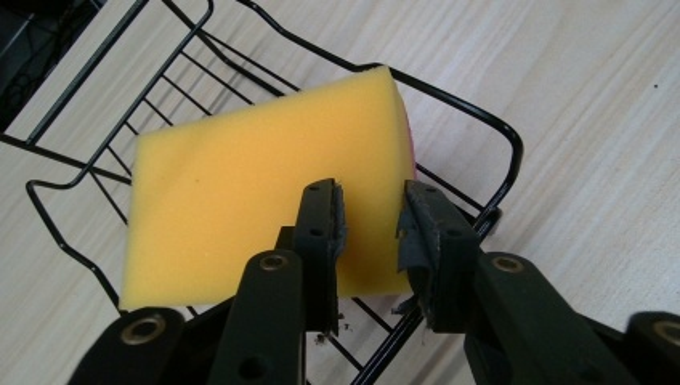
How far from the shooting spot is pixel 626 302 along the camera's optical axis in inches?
4.88

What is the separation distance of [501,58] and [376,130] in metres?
0.103

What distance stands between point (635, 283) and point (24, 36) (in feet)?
7.892

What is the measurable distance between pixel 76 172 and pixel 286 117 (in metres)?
0.233

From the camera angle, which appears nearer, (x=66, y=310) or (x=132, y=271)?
(x=132, y=271)

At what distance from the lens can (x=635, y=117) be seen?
0.138m

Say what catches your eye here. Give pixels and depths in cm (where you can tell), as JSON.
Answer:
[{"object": "yellow sponge", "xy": [241, 185], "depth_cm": 11.2}, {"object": "black wire basket", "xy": [481, 121]}]

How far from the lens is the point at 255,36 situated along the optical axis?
22.8 centimetres

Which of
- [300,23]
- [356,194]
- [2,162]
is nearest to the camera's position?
[356,194]

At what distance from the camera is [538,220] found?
0.463 ft

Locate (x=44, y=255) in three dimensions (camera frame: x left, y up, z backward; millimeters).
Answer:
(211, -45, -246)

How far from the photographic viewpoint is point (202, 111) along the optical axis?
228 mm

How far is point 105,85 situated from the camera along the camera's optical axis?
275 mm

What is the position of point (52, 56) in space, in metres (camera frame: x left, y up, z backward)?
(1.279, 0.603, -1.533)

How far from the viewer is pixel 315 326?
0.073 meters

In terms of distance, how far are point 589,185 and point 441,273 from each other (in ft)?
0.342

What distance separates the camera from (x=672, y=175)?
12.9 cm

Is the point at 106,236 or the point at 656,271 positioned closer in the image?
the point at 656,271
